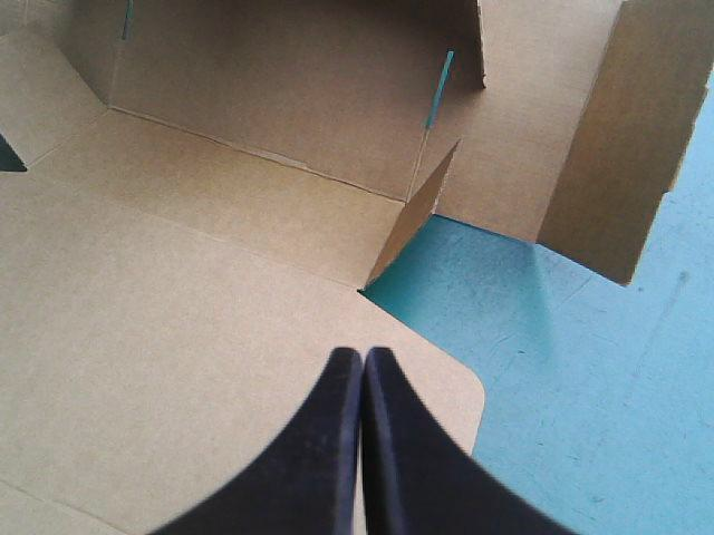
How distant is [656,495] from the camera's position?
305mm

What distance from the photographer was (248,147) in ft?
1.466

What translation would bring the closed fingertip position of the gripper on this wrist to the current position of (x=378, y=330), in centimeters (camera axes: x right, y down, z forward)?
(1.4, 2.5, 22.9)

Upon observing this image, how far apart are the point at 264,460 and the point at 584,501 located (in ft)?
0.935

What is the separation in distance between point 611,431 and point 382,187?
228 millimetres

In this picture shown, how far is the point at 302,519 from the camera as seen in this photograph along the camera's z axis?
61 mm

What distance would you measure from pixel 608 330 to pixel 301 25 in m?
0.310

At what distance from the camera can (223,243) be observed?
1.251ft

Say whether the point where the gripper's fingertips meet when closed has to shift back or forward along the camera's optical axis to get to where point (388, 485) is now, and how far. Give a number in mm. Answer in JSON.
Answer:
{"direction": "back", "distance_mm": 52}

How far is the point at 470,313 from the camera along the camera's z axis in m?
0.369

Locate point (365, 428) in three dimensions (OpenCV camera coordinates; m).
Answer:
(0.002, 0.033, 0.099)

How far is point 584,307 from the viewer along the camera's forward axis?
378 millimetres

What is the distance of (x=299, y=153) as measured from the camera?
0.440m

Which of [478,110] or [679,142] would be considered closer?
[679,142]

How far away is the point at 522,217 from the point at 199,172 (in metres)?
0.249

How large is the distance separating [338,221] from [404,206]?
5.4 centimetres

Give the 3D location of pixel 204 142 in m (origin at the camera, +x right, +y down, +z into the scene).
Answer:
(-0.122, -0.081, 0.448)

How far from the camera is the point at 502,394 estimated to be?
335mm

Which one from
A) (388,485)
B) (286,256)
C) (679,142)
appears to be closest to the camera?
(388,485)

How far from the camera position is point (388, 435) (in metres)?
0.084

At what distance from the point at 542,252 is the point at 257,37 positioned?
27.1cm

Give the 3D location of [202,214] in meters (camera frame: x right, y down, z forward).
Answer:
(-0.110, -0.019, 0.397)

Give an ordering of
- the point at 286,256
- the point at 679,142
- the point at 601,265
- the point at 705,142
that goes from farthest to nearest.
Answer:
the point at 705,142, the point at 286,256, the point at 601,265, the point at 679,142

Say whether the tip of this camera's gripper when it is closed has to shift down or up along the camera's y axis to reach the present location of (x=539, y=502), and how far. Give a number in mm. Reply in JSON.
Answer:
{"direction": "down", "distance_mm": 108}

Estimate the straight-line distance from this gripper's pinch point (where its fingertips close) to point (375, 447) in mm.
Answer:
38

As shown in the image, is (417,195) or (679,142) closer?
(679,142)
